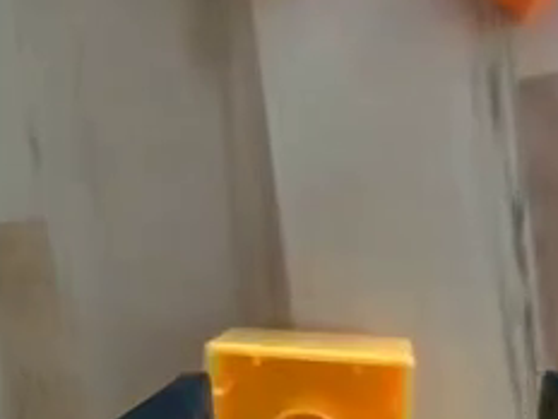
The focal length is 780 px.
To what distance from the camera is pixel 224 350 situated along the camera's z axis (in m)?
0.123

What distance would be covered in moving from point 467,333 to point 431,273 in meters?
0.013

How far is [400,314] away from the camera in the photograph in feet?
0.458

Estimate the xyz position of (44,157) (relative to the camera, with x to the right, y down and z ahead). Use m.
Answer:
(-0.044, -0.009, 0.151)

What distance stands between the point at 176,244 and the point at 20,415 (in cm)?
4.6

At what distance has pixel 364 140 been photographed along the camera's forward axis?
141 mm

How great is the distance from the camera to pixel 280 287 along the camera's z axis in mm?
143

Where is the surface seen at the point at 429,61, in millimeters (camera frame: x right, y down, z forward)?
(27, -26, 139)

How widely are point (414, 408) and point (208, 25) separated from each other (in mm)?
79

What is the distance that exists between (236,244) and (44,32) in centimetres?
5.4

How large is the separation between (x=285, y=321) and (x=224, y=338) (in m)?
0.016

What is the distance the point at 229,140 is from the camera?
145mm

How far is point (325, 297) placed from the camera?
0.465 feet

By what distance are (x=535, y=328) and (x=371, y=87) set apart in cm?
5.2

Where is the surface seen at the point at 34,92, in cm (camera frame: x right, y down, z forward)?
(-4.6, -2.2, 15.1)

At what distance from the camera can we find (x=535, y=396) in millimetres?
136

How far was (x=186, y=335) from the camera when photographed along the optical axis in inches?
5.76

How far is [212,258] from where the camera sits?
0.145 metres
